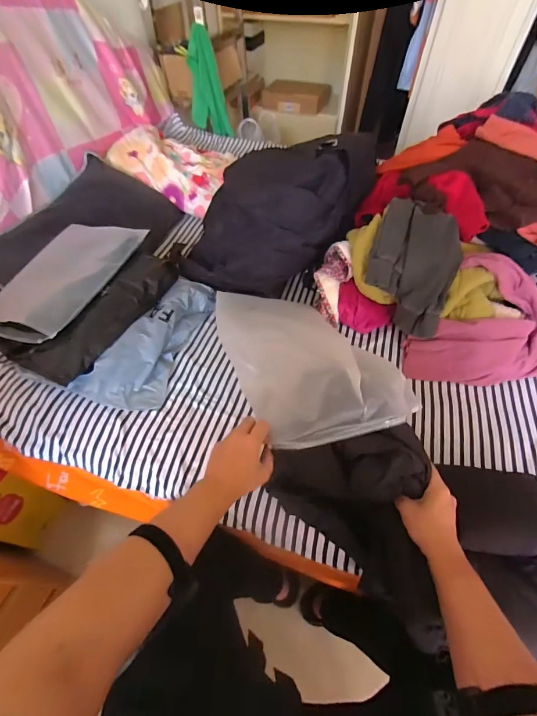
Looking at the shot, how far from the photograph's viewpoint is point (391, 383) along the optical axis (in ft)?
1.78

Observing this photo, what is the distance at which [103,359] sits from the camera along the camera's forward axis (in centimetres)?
73.8

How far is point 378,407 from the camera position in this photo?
0.50 metres

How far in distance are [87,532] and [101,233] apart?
0.85 meters

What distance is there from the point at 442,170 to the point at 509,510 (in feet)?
2.66

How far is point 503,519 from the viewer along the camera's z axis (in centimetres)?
49.1

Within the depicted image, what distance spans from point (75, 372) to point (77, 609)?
54.3cm

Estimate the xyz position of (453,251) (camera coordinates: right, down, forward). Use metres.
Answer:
(0.409, -0.235, 0.736)

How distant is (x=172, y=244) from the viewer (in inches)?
43.65

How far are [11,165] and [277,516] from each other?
3.906ft

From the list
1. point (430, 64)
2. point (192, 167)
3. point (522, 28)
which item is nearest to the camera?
point (192, 167)

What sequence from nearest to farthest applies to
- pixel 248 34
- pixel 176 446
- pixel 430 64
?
1. pixel 176 446
2. pixel 430 64
3. pixel 248 34

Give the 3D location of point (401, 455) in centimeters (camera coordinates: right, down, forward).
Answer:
(18.6, 13.6, 46.5)

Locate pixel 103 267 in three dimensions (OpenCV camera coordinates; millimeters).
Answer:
(-406, -223, 816)

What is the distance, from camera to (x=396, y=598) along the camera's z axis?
1.501 feet

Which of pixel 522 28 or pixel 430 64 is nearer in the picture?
pixel 522 28

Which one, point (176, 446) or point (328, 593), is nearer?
point (176, 446)

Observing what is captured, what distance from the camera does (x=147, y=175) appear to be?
47.95 inches

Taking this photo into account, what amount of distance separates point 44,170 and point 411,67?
5.552 ft

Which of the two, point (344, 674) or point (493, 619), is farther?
point (344, 674)

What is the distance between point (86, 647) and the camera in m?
0.26

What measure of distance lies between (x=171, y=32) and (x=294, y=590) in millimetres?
2227

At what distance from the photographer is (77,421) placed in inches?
28.16
